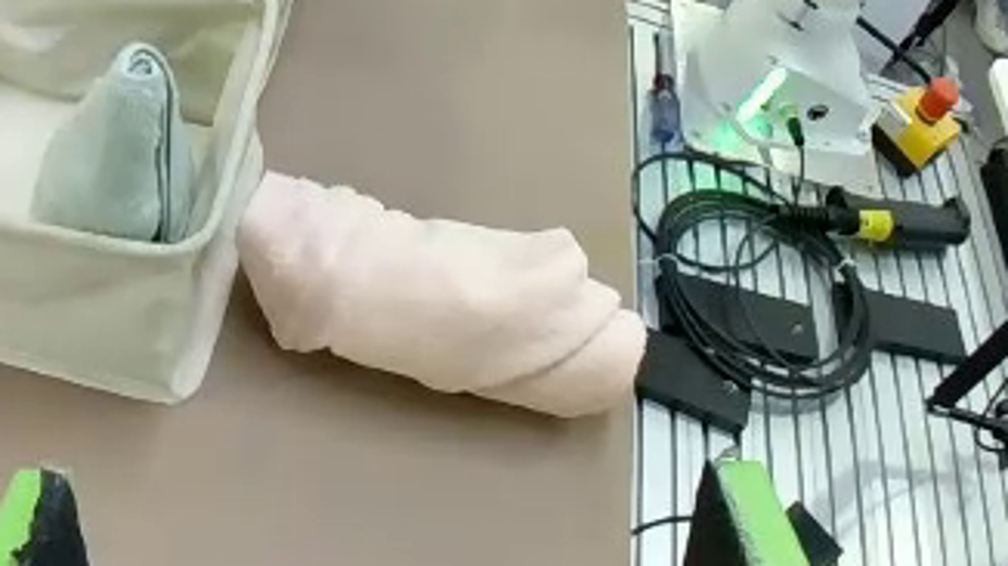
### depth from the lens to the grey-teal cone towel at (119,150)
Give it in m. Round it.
The depth is 0.50 m.

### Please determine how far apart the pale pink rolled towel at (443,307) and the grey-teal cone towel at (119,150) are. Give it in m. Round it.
Approximately 0.20 m.

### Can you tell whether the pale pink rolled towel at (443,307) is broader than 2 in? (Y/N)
Y

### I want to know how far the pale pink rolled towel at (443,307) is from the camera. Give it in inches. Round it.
Looks like 24 in.

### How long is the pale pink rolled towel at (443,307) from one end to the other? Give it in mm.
Around 235 mm, longest side.

